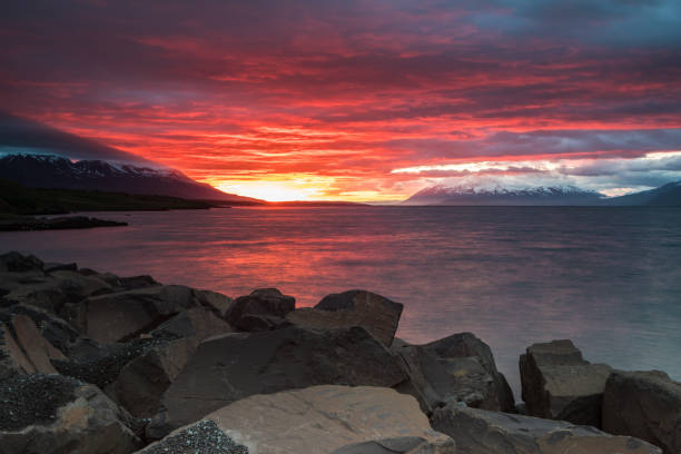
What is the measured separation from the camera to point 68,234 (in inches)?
1716

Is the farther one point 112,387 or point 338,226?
point 338,226

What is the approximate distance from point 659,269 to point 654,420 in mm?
22287

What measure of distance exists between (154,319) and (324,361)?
422cm

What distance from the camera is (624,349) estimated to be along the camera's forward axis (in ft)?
33.6

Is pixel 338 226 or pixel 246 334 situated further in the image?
pixel 338 226

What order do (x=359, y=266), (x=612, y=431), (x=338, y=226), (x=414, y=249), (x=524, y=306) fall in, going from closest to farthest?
(x=612, y=431) < (x=524, y=306) < (x=359, y=266) < (x=414, y=249) < (x=338, y=226)

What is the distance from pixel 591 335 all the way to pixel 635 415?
7449mm

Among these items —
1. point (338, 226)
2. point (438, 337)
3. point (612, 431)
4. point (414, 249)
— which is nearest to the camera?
point (612, 431)

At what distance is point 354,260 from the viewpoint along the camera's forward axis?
90.5 feet

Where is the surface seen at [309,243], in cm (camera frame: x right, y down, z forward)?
(-242, 127, 3950)

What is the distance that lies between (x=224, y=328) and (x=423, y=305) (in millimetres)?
9338

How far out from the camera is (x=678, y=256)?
29.6m

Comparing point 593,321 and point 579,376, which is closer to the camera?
point 579,376

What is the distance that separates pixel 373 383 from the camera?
4473mm

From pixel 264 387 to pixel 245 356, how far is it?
0.48m

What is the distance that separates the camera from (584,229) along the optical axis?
2308 inches

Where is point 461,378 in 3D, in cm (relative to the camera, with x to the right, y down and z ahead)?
(137, 173, 569)

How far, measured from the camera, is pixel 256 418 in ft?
11.9

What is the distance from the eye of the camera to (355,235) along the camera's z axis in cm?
5031

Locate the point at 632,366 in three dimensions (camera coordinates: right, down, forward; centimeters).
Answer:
(529, 253, 905)

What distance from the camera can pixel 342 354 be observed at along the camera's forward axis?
15.2 ft

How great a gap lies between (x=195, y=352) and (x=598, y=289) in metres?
16.7
